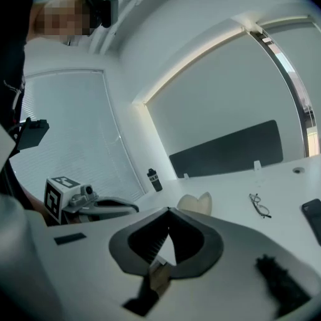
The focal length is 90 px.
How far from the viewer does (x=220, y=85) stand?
510 mm

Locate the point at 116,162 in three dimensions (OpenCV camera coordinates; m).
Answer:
(-0.409, 0.020, 0.844)

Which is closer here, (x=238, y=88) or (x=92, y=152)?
(x=238, y=88)

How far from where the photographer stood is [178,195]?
23.43 inches

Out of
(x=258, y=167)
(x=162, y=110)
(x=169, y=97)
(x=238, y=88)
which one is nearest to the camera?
(x=258, y=167)

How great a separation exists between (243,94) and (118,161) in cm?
115.0

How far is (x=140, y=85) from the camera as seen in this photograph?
85.9 centimetres

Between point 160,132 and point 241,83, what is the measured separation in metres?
0.900

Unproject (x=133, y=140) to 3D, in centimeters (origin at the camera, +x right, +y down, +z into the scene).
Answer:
(-28.0, -21.2, 96.9)

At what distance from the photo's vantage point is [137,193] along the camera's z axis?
89.0 centimetres

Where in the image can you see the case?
[195,204]

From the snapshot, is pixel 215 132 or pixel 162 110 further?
pixel 162 110

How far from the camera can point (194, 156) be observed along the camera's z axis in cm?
67.2

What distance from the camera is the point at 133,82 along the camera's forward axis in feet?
2.971

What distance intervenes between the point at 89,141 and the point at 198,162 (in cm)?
93.6

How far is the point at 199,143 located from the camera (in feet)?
2.609

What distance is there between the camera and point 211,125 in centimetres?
67.4

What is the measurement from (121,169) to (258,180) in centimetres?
99.7
